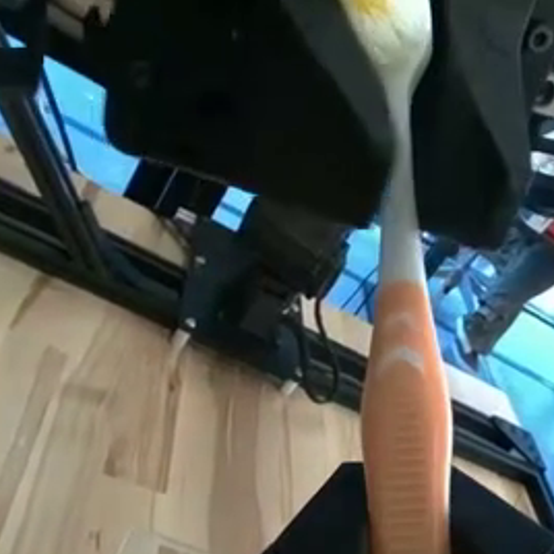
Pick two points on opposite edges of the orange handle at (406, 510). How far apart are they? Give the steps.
Real size ≈ 1.0 cm
Opposite edges: (368, 511), (446, 510)
Size in the image = √((446 − 368)² + (511 − 510)²) = 78 px
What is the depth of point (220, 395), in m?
0.55
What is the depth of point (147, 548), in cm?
40.2
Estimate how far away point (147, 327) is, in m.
0.56
